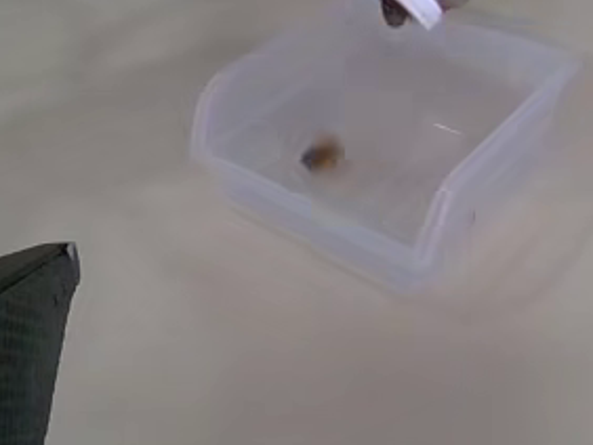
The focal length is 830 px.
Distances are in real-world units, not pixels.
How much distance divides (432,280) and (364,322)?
2.9cm

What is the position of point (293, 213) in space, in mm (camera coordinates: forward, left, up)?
(287, 1, 4)

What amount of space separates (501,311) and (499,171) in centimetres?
5.3

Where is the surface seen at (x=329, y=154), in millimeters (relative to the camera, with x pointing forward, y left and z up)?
(323, -12, 27)

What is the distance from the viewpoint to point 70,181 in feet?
1.070

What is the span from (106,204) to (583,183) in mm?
180

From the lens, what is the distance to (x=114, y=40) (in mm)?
405

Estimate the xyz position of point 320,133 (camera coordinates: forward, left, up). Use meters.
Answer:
(0.334, -0.010, 0.036)

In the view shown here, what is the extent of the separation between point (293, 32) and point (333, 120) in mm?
48

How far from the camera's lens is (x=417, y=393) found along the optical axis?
9.57 inches

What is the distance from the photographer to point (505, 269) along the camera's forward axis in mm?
280

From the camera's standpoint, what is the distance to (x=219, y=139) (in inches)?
11.67

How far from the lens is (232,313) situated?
27.0cm

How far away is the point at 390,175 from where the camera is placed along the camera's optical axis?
0.314m

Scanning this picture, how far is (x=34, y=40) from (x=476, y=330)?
0.269m

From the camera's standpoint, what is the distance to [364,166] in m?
0.317

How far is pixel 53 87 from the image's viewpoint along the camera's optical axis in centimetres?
37.8

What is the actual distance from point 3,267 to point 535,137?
266 mm
